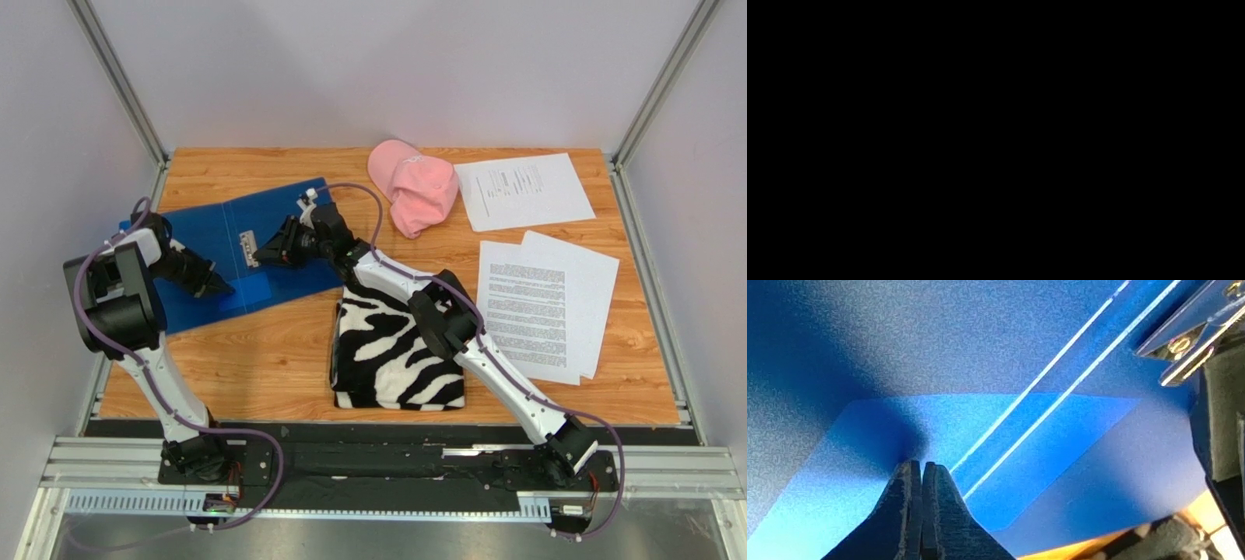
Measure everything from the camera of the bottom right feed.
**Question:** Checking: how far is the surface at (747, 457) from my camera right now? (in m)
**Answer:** 0.112m

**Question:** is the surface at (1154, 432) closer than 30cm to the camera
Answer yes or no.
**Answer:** yes

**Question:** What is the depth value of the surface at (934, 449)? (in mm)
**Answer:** 149mm

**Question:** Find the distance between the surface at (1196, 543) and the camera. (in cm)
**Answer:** 40.9cm

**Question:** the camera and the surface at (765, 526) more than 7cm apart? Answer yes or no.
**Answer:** yes

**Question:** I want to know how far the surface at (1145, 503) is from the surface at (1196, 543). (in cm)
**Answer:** 11.4cm

